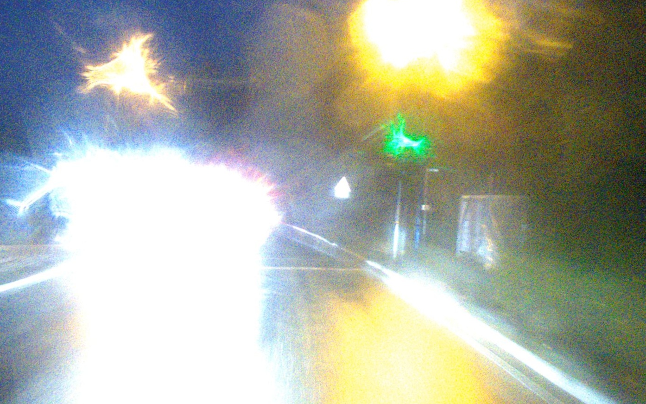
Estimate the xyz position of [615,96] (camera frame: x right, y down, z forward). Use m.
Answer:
(2.81, -0.97, 7.14)

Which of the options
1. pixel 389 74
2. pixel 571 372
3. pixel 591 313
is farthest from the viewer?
pixel 389 74

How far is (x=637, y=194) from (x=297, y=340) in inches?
161

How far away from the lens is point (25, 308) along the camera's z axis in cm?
1134

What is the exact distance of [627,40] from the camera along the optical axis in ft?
27.8

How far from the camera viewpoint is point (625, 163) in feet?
28.2

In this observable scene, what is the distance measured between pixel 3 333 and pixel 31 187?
1933 centimetres

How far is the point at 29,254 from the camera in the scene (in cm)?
2070

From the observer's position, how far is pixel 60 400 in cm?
607

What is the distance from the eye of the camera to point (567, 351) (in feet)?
24.9

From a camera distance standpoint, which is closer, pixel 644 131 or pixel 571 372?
pixel 571 372

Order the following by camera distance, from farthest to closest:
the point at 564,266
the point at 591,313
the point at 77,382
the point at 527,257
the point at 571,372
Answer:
the point at 527,257 > the point at 564,266 > the point at 591,313 > the point at 571,372 > the point at 77,382

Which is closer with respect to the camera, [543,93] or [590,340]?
[590,340]

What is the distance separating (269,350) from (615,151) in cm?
463

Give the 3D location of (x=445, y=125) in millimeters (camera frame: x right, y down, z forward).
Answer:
(5761, -3420, 35196)

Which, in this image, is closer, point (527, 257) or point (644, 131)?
point (644, 131)

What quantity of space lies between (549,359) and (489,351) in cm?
90

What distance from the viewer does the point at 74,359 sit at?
7.59 m

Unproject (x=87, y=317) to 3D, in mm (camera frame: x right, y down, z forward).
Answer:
(-3210, 1495, 10265)

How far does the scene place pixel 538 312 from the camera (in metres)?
10.1

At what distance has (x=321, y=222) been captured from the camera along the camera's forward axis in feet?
134

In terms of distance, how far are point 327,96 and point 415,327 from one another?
104 feet

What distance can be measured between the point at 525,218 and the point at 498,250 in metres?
1.31
